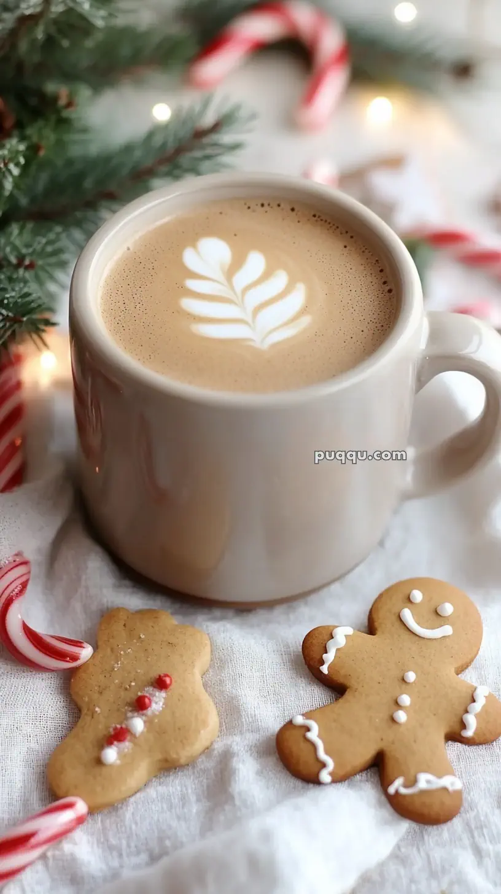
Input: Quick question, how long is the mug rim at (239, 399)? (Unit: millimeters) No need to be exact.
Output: 87
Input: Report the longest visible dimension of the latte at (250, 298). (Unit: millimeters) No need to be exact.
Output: 76
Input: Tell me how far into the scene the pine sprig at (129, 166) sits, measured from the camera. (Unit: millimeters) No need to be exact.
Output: 477
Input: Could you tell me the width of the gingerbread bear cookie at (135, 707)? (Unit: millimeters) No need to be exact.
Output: 38
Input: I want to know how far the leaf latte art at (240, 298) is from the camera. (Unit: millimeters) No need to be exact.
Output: 393
